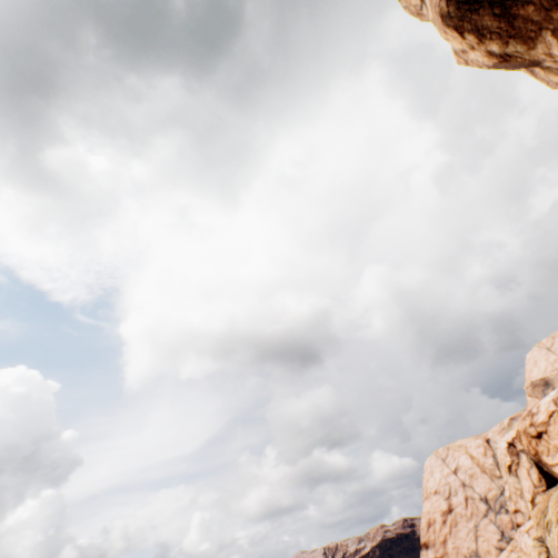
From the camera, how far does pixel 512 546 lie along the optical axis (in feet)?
197

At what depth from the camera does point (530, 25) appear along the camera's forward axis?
18.9ft

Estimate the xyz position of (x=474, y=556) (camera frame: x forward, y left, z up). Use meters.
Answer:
(78.03, -42.24, -59.05)

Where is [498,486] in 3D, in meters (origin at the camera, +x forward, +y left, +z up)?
(78.99, -48.67, -45.16)

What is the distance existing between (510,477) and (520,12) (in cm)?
8535

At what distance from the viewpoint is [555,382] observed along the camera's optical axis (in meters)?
75.0

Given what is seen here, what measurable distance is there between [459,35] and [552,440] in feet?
246

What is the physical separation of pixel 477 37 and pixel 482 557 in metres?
102

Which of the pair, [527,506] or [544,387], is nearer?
[527,506]

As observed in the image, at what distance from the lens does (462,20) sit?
6615 mm

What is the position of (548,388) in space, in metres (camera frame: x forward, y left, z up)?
(77.61, -59.80, -23.72)

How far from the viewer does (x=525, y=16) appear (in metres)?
5.78

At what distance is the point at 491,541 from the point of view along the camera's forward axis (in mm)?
75873

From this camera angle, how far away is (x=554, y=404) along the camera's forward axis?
201ft

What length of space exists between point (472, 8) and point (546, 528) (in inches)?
2427

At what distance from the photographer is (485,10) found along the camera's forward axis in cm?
624

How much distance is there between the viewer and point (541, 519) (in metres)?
49.7

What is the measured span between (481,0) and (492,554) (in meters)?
101

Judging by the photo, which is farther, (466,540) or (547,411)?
(466,540)

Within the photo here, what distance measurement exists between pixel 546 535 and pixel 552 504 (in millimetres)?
3767
